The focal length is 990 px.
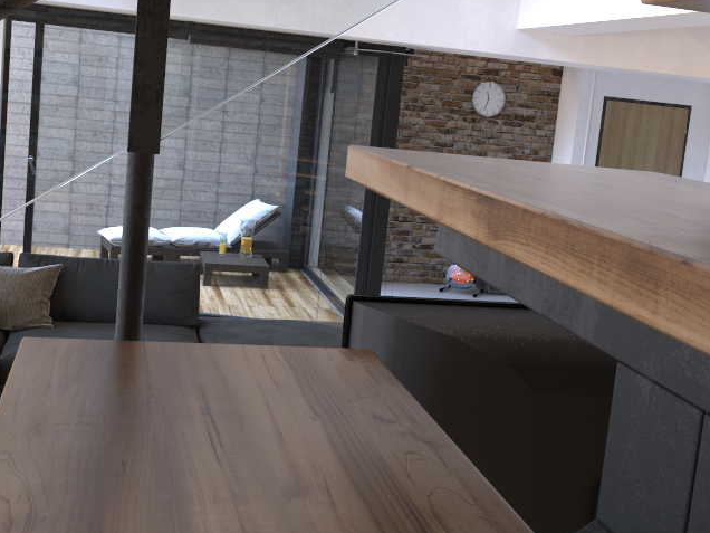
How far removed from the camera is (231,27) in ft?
2.91

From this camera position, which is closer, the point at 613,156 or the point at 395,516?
the point at 395,516

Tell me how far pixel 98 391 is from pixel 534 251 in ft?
1.24

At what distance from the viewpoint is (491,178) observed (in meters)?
0.65

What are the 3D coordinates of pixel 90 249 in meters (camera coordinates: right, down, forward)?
(-1.89, -0.12, 7.13)

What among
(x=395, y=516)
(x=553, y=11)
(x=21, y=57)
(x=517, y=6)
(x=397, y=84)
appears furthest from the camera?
(x=397, y=84)

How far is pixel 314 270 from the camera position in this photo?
23.1 feet

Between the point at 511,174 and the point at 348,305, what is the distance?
1.01 feet

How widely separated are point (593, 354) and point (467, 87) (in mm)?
9370

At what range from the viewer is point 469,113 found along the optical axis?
33.3ft

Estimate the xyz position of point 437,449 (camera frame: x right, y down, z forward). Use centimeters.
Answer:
(6, 12, 67)

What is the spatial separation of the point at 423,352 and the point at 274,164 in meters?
6.09

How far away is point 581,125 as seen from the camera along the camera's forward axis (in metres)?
9.95

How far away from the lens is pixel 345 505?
57cm

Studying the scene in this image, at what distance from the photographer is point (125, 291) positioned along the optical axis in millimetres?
948

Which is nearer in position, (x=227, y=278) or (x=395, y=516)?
(x=395, y=516)

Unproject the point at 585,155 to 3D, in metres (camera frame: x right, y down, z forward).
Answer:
(2.35, -1.13, 10.02)

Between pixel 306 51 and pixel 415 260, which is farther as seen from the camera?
pixel 415 260

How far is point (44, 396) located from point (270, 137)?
20.7 ft

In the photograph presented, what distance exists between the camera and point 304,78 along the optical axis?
683 centimetres

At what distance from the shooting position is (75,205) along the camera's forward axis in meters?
7.08

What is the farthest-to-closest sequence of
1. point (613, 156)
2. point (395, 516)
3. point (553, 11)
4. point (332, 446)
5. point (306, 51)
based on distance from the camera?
point (613, 156) > point (553, 11) > point (306, 51) > point (332, 446) > point (395, 516)

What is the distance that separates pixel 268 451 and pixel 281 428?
0.05 meters
